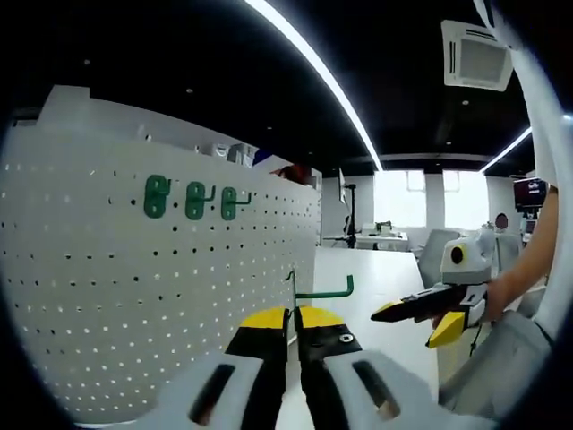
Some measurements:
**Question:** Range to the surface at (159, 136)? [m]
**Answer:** 1.990m

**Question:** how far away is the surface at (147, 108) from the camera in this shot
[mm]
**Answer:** 1809mm

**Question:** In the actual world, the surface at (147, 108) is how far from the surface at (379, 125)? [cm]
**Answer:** 410.0cm

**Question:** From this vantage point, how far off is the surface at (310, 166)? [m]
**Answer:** 5.096m

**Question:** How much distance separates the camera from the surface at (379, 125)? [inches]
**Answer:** 124.5in

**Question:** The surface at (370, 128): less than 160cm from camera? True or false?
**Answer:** false

